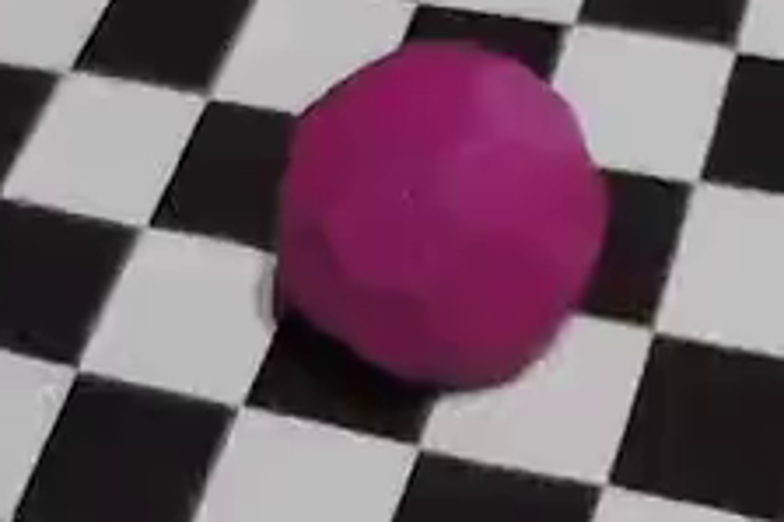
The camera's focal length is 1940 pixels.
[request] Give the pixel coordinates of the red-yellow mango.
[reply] not in view
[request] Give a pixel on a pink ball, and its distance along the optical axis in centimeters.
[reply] 446,211, 18.0 centimeters
